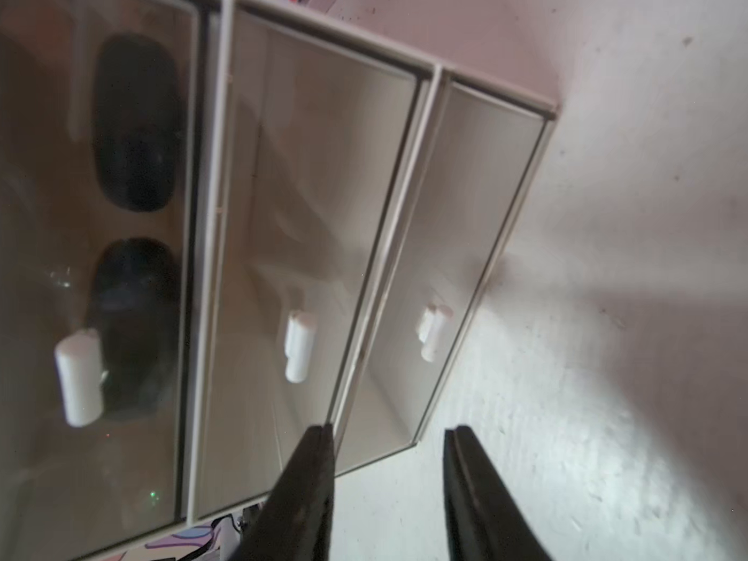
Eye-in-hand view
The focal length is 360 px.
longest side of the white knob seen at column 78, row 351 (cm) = 2
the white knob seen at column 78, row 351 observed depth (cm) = 8
